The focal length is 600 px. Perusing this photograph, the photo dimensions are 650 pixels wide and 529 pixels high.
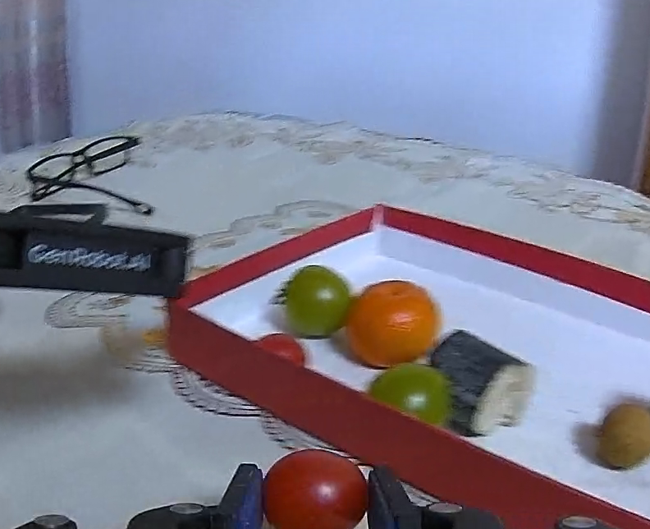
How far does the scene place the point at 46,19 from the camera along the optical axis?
124.6cm

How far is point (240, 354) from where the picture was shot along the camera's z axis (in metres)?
0.248

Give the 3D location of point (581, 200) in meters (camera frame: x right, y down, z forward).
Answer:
(0.260, -0.070, 0.588)

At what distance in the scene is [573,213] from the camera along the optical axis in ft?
1.779

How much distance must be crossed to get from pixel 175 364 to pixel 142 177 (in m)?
0.345

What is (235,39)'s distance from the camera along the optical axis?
1137 mm

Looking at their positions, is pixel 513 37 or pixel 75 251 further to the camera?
pixel 513 37

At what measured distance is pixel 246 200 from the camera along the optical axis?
51.7 cm

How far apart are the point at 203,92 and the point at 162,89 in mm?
107

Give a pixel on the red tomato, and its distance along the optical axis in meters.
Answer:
[314,506], 0.121 meters

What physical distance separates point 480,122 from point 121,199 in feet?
2.312

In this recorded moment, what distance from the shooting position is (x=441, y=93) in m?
1.026

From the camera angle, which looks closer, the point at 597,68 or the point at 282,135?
the point at 282,135

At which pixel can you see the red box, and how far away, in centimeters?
(486,476), 18.6 centimeters

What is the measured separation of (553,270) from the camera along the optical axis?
0.348 metres

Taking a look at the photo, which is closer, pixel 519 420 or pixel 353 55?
pixel 519 420

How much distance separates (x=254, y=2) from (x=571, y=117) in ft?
2.007

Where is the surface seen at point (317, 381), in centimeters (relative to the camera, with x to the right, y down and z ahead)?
(-0.3, 4.2, 22.2)

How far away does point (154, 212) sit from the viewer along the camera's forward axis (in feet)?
1.578
